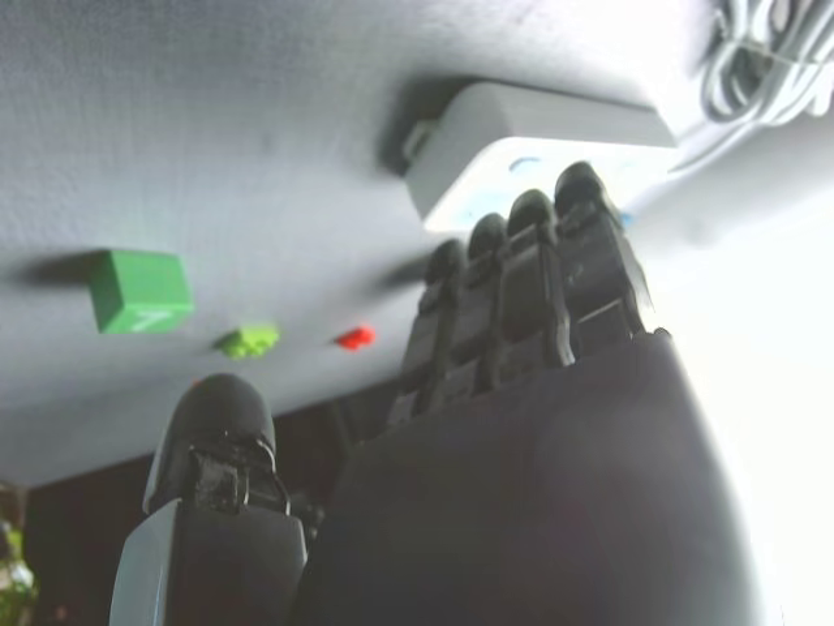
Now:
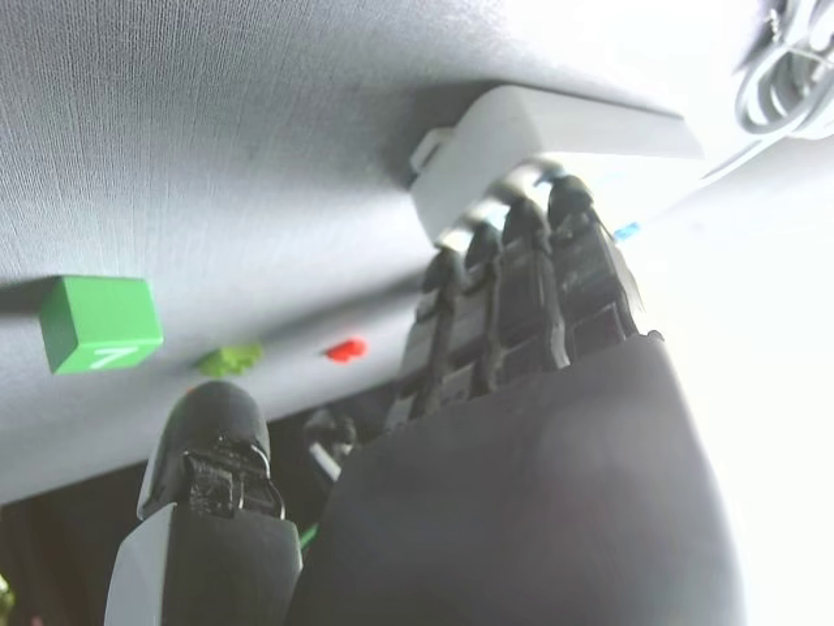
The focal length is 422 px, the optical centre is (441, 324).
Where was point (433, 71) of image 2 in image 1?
[416, 70]
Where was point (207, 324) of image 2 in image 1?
[228, 303]
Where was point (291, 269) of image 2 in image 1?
[302, 251]
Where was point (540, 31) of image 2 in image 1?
[506, 35]
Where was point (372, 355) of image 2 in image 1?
[378, 345]
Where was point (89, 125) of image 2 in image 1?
[140, 117]
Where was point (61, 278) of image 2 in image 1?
[110, 250]
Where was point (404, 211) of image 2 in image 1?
[400, 199]
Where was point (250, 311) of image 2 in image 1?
[266, 292]
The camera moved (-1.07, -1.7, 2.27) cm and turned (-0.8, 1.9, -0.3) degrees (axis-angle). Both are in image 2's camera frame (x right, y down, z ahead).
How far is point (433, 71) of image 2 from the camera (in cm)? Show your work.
Same point in image 1: (416, 70)
Lens distortion: small
With the camera's turn undone = (416, 70) rotated by (0.8, -1.9, 0.3) degrees = (403, 61)
Shift in x = 403 - 433 = -30 px
Pixels from centre = 403 - 441 = -38 px
Depth = (focal length * move right - pixels from centre * move ahead) / shift = (422 * (-1.07) - (-38) * 2.27) / (-30) = (-451.54 - (-86.26)) / (-30) = -365.28 / (-30) = 12.2 cm
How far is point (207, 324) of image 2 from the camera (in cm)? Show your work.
Same point in image 1: (228, 303)
Lens distortion: small
With the camera's turn undone = (228, 303) rotated by (0.8, -1.9, 0.3) degrees = (210, 295)
Shift in y = 295 - 324 = -29 px
Pixels from centre = 295 - 324 = -29 px
Depth = (focal length * move down - pixels from centre * move ahead) / shift = (422 * (-1.7) - (-29) * 2.27) / (-29) = (-717.4 - (-65.83)) / (-29) = -651.57 / (-29) = 22.5 cm
